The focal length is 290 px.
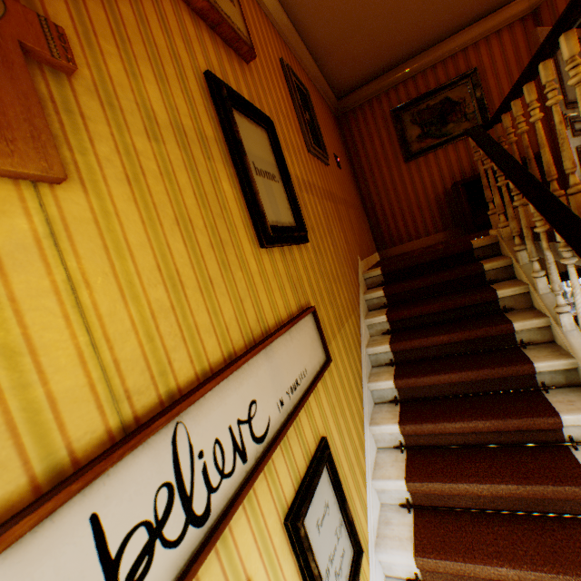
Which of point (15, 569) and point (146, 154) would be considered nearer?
point (15, 569)

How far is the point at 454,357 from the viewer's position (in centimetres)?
277

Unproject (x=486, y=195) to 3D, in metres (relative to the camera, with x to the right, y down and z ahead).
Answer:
(2.32, -1.13, 3.45)

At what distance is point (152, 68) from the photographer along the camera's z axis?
1235 mm

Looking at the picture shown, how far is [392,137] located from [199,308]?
18.9 ft

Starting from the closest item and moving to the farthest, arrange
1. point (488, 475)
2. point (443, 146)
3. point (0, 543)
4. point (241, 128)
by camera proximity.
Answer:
point (0, 543)
point (241, 128)
point (488, 475)
point (443, 146)

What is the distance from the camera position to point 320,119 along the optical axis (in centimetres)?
430

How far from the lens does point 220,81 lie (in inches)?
65.8

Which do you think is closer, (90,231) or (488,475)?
(90,231)

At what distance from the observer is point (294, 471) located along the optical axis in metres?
1.39

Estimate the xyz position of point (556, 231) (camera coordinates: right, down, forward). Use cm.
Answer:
(170, -37, 186)

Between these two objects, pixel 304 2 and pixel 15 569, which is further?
pixel 304 2

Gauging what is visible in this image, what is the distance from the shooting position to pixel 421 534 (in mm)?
1959

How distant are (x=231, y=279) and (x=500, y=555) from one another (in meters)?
2.22

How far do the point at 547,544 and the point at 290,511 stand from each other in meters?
1.63

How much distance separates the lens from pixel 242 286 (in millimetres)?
1409

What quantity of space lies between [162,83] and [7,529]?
1.52 m

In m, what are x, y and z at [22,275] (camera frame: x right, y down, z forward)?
(-0.60, -0.03, 0.65)

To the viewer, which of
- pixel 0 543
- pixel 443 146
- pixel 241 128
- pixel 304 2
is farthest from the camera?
pixel 443 146

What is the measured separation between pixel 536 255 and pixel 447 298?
2.74ft

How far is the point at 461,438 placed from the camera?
2287mm

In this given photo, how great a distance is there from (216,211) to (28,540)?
119cm

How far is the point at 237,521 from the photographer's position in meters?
1.01
